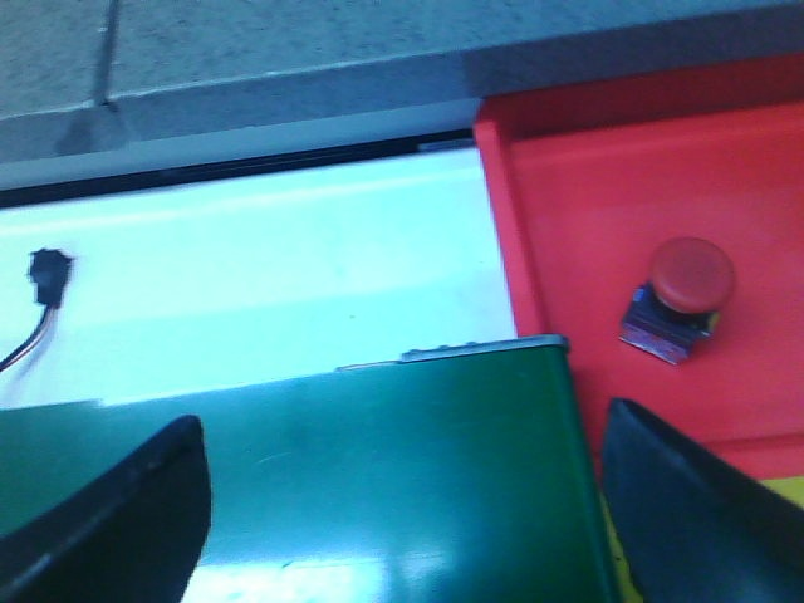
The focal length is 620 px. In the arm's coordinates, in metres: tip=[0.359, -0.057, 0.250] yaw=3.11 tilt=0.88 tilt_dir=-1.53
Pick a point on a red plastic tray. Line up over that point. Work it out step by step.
Red plastic tray: pixel (553, 187)
Going straight down, the gripper lands at: (450, 558)
Offset right in the picture ≈ 0.079 m
Offset up in the picture ≈ 0.230 m
Picture right, in the arm's axes = (cos(yaw), sin(yaw)) = (cos(3.11), sin(3.11)) = (-1.000, 0.032)
Picture up, in the arm's axes = (-sin(yaw), cos(yaw)) = (-0.032, -1.000)
Move = offset right × picture right + offset up × picture up = 0.079 × (-1.000, 0.032) + 0.230 × (-0.032, -1.000) = (-0.086, -0.227) m
New position = tip + move = (0.359, -0.057) + (-0.086, -0.227) = (0.273, -0.284) m
Length of the move = √((-0.086)² + (-0.227)²) = 0.243 m
Lined up to begin with (within 0.02 m)? 0.243 ≥ 0.02, so no
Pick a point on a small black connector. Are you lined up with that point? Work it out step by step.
Small black connector: pixel (49, 270)
Going straight down, the gripper lands at: (450, 558)
Offset right in the picture ≈ -0.251 m
Offset up in the picture ≈ 0.184 m
Picture right, in the arm's axes = (cos(yaw), sin(yaw)) = (cos(3.11), sin(3.11)) = (-1.000, 0.032)
Picture up, in the arm's axes = (-sin(yaw), cos(yaw)) = (-0.032, -1.000)
Move = offset right × picture right + offset up × picture up = -0.251 × (-1.000, 0.032) + 0.184 × (-0.032, -1.000) = (0.245, -0.192) m
New position = tip + move = (0.359, -0.057) + (0.245, -0.192) = (0.604, -0.249) m
Length of the move = √(0.245² + (-0.192)²) = 0.311 m
Lined up (within 0.02 m)? 0.311 ≥ 0.02, so no
